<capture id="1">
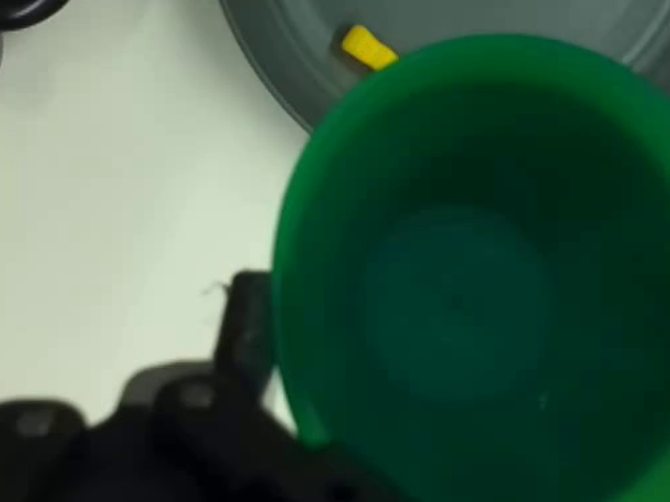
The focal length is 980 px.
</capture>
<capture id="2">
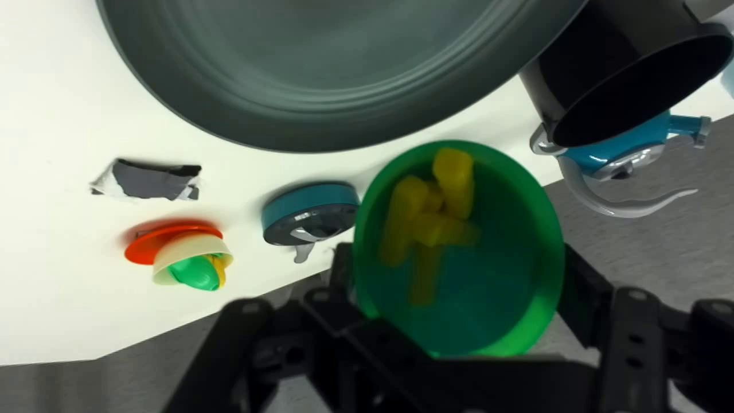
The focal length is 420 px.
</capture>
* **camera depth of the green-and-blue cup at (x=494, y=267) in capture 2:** 0.18 metres.
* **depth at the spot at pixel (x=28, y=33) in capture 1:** 0.38 metres.
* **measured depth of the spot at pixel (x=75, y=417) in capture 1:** 0.12 metres.
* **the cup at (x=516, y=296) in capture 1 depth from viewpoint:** 0.19 metres.
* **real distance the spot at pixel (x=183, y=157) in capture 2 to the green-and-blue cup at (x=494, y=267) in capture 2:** 0.27 metres.
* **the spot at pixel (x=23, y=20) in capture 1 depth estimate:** 0.36 metres.
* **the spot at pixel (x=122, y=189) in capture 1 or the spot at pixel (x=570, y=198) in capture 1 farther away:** The spot at pixel (x=122, y=189) in capture 1.
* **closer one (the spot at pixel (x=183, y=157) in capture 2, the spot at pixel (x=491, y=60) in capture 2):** The spot at pixel (x=491, y=60) in capture 2.
